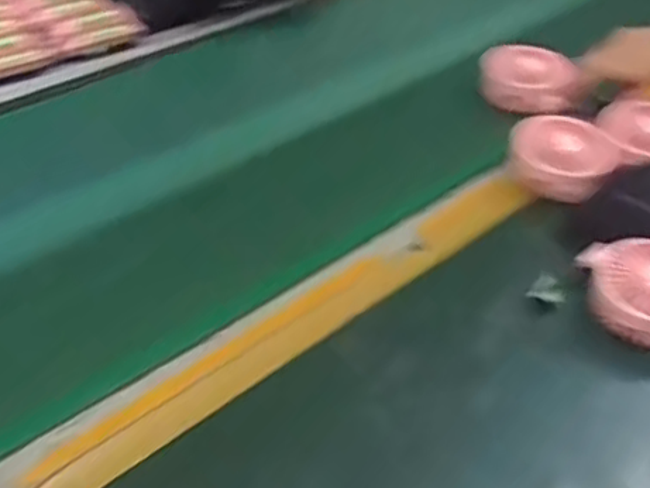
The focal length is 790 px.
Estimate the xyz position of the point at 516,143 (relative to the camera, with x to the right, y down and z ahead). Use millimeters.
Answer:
(178, -92, 711)

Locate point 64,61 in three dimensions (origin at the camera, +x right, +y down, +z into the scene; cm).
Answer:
(-28.3, -20.1, 91.1)

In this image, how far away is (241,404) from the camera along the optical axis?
0.558 m

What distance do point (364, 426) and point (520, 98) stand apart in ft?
1.364

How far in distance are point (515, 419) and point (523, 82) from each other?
43.3cm

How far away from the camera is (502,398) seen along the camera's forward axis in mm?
546

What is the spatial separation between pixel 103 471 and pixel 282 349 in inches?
5.77

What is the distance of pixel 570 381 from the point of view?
56.0 cm

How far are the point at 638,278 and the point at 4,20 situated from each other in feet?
2.574

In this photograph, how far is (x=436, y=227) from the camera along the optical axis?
0.671 m

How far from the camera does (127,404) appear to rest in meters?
0.566

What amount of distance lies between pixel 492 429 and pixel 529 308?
11.5cm

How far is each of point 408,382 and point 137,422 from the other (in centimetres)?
18.6

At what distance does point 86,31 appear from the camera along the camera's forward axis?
37.22 inches

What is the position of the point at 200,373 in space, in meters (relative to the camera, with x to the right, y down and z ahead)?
(-0.086, 0.092, 0.579)

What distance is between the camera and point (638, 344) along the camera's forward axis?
58.0 centimetres

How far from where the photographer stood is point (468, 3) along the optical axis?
124.8 centimetres

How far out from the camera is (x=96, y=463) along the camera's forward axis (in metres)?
0.530
